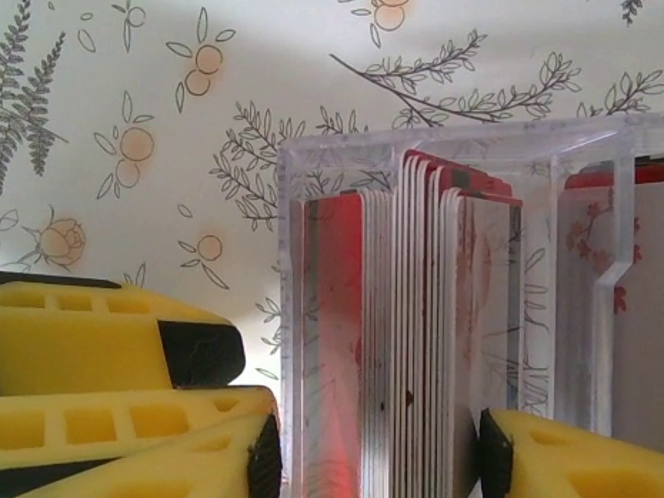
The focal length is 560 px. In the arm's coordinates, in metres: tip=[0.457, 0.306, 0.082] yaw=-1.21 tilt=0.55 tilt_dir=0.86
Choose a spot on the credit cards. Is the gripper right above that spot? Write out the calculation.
Credit cards: pixel (411, 353)
Where the gripper would land: (389, 425)
Error right in the image: about 0.008 m
Error up in the image: about 0.016 m
Image right, in the arm's axes = (cos(yaw), sin(yaw)) = (cos(-1.21), sin(-1.21)) = (0.353, -0.936)
Image up, in the arm's axes = (-sin(yaw), cos(yaw)) = (0.936, 0.353)
Move = error right * image right + error up * image up = 0.008 * (0.353, -0.936) + 0.016 * (0.936, 0.353) = (0.018, -0.002) m
New position = tip + move = (0.457, 0.306) + (0.018, -0.002) = (0.475, 0.304) m
Distance to move = sqrt(0.018^2 + (-0.002)^2) = 0.018 m
Lined up (within 0.02 m)? 0.018 < 0.02, so yes
